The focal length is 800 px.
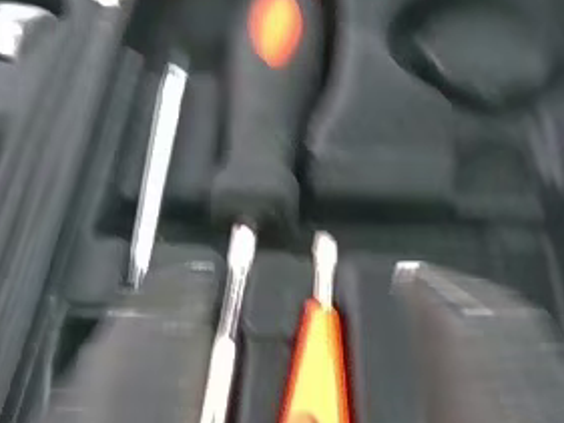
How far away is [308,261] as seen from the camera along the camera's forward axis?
0.586 feet

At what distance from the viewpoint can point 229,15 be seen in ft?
0.785

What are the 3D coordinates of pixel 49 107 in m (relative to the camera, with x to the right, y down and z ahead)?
(-0.059, -0.027, 0.201)

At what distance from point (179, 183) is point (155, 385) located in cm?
13.0

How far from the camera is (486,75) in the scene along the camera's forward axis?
8.64 inches

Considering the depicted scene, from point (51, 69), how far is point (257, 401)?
107mm

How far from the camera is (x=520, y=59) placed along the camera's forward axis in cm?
22.3

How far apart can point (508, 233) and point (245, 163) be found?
6.5 cm

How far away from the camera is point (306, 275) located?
0.176m

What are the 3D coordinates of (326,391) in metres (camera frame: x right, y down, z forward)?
(0.009, 0.036, 0.157)

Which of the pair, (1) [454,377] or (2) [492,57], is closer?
(1) [454,377]

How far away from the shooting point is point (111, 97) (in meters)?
0.209

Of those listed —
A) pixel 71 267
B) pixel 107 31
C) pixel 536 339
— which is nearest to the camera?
pixel 536 339

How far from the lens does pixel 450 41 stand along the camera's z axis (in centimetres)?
23.0

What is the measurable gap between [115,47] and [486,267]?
11.3 cm

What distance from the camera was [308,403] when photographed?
0.156 meters

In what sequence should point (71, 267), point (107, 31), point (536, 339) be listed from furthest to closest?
point (107, 31) > point (71, 267) > point (536, 339)

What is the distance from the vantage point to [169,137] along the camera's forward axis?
20.7cm

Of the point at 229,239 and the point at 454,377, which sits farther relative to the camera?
the point at 229,239

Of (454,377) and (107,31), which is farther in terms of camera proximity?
(107,31)

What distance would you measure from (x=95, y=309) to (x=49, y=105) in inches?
2.35

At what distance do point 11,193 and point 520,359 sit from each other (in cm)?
14.0

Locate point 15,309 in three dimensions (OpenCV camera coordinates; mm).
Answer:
(-57, 21, 165)
